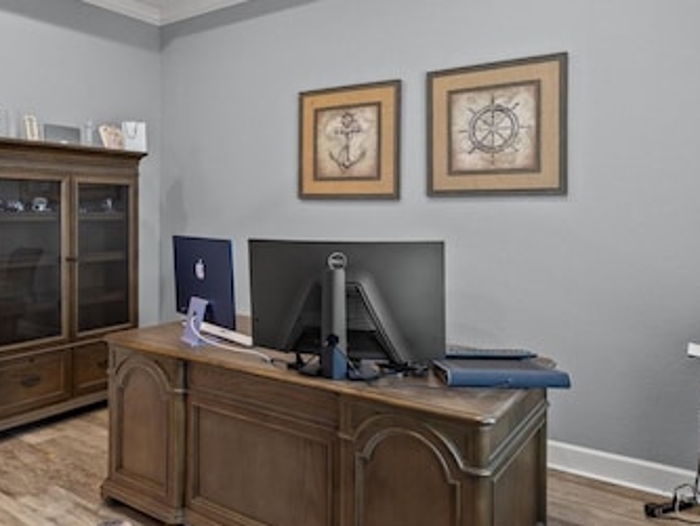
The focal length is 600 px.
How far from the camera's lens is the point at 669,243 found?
304cm

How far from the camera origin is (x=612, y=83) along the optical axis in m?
3.08

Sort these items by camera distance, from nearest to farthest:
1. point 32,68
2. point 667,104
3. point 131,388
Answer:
point 131,388 < point 667,104 < point 32,68

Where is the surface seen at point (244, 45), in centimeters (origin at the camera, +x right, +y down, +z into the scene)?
(-78, -161, 422)

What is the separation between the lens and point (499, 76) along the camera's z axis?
331 cm

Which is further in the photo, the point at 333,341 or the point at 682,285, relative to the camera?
the point at 682,285

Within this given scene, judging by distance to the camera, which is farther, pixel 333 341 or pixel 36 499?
pixel 36 499

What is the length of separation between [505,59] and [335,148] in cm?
115

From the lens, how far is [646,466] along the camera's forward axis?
3.17 metres

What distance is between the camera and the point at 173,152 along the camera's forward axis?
4.67 meters

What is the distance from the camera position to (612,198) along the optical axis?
3.13 meters

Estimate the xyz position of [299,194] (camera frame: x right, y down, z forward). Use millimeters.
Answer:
(-366, -478, 4081)

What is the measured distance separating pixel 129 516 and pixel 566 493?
2.04m

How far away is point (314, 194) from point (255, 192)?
52 cm

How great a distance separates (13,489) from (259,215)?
2.29 m

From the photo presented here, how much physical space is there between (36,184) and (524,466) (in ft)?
9.97

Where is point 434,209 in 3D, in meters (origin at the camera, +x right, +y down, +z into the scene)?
(0.46, -0.32, 3.59)

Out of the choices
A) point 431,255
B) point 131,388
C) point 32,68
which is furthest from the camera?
point 32,68

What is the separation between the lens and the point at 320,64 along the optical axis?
3.91m

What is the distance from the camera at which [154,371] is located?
2.42 metres

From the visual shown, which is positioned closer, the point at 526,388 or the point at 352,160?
the point at 526,388

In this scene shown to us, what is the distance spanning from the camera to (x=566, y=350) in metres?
3.30

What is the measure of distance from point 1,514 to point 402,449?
1.89 meters
